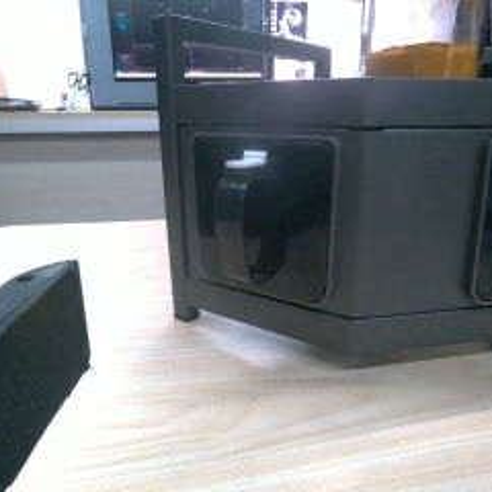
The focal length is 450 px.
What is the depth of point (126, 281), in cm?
44.0
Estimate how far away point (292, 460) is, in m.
0.211
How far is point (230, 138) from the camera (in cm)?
29.3
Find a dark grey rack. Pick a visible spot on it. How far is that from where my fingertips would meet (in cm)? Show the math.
Where the fingertips would meet: at (290, 276), depth ~ 11.4 cm
Dark grey rack: at (433, 236), depth ~ 26.5 cm
Ahead = object depth - fingertip depth = 26.5 - 11.4 = 15.1 cm
Right of the fingertips ~ 9.8 cm
Down from the fingertips ~ -1.4 cm
Straight-line distance = sqrt(ahead**2 + right**2 + down**2) = sqrt(15.1**2 + 9.8**2 + (-1.4)**2) = 18.1 cm
